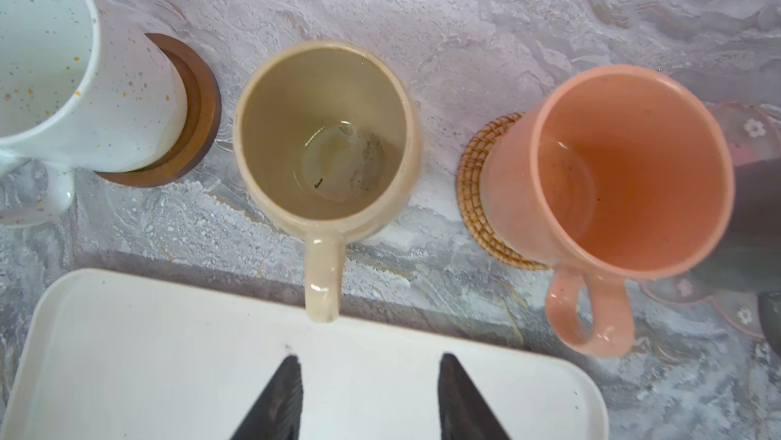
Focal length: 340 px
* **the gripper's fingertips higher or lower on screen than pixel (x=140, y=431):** higher
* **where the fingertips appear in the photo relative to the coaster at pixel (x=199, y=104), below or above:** below
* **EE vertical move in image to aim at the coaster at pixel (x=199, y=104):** up
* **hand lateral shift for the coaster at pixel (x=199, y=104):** left by 0.122 m
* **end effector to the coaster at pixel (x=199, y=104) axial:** 0.189 m
